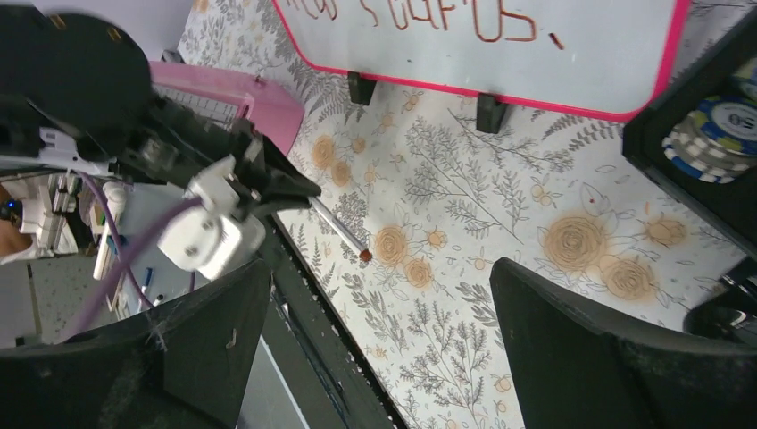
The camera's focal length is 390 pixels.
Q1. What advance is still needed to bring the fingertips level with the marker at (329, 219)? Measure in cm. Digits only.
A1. 16.6

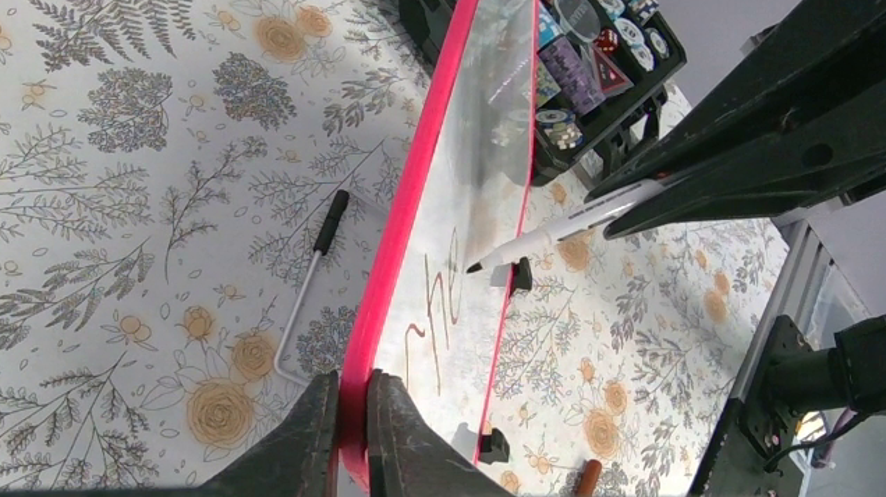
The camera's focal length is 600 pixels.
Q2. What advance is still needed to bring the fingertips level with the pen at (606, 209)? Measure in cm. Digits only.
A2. 10.3

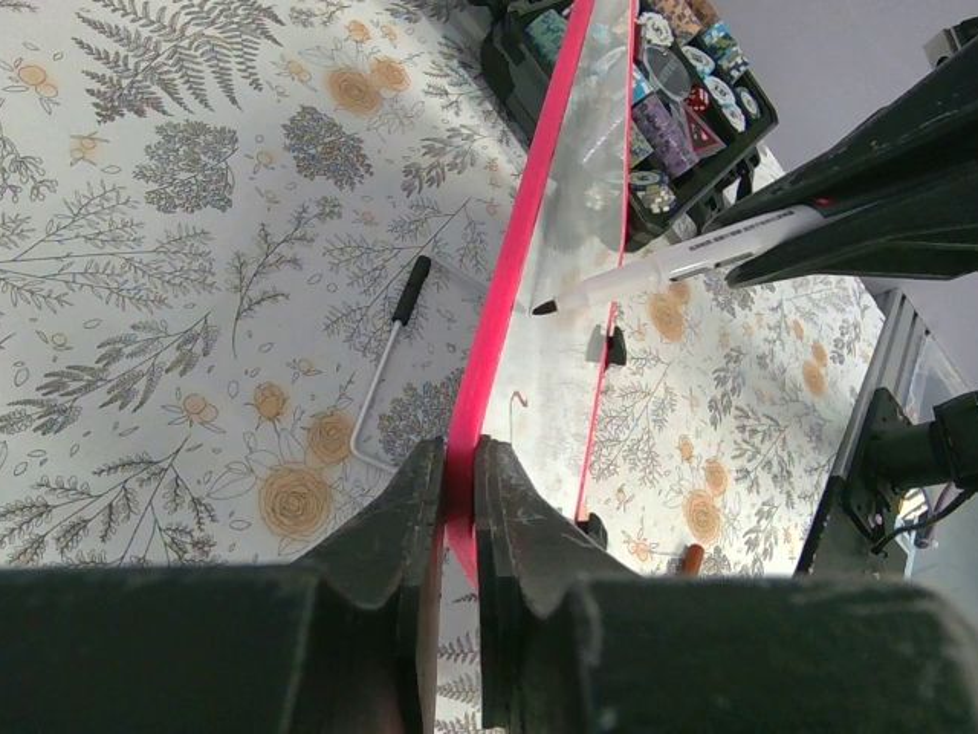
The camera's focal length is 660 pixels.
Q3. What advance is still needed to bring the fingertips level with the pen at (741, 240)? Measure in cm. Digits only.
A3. 6.2

